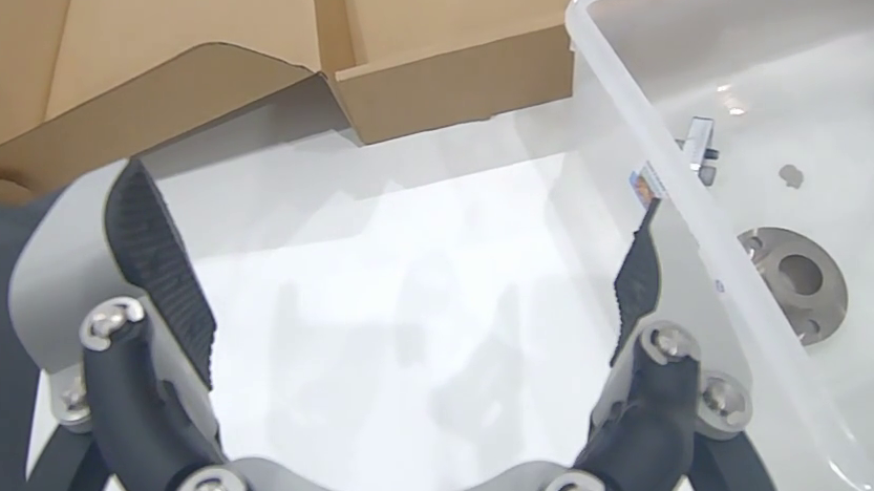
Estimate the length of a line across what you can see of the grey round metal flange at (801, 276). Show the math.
Physical size ~ 5.0 cm
Opposite edges: (773, 228), (835, 331)
Size in the image = sqrt((835 - 773)**2 + (331 - 228)**2) = 120 px
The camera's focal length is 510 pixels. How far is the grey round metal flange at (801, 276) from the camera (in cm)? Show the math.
Depth = focal length * physical size / size in the image = 510 * 5.0 / 120 = 21.2 cm
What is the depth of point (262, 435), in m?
0.237
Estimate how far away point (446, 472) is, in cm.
21.8
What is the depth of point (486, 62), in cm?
25.5
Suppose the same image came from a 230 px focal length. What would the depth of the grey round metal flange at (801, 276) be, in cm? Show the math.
Depth = focal length * physical size / size in the image = 230 * 5.0 / 120 = 9.6 cm
